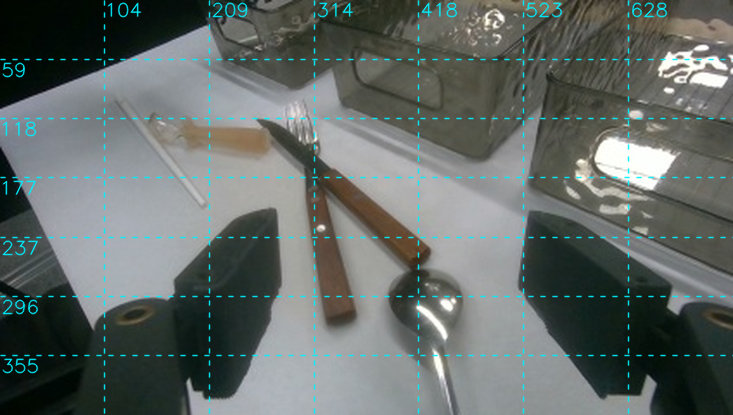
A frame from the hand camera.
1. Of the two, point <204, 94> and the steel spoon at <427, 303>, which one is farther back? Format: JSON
{"result": "point <204, 94>"}
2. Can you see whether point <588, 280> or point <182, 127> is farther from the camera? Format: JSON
{"result": "point <182, 127>"}
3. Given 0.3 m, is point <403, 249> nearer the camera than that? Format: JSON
{"result": true}
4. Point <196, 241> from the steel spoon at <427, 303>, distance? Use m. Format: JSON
{"result_m": 0.160}
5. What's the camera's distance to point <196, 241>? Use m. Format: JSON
{"result_m": 0.250}
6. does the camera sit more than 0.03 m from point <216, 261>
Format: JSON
{"result": true}
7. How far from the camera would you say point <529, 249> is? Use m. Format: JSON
{"result_m": 0.094}
